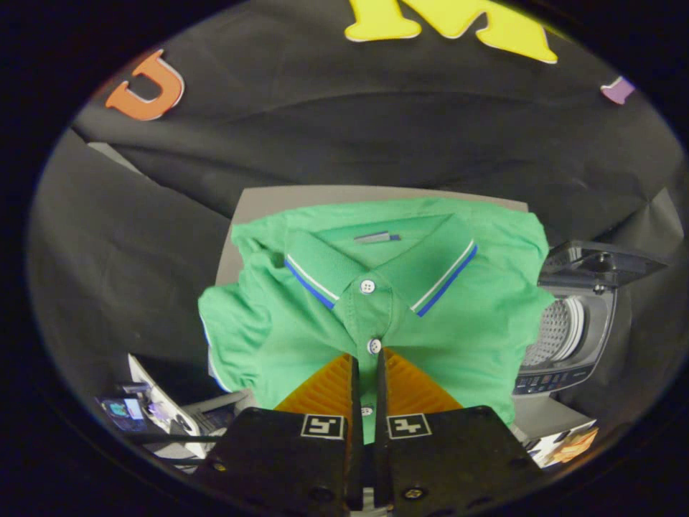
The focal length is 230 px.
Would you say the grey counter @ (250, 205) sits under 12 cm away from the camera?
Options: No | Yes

No

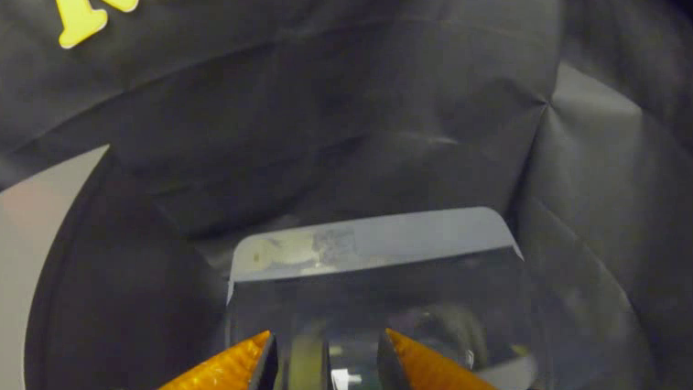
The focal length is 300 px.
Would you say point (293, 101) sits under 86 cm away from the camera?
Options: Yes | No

Yes

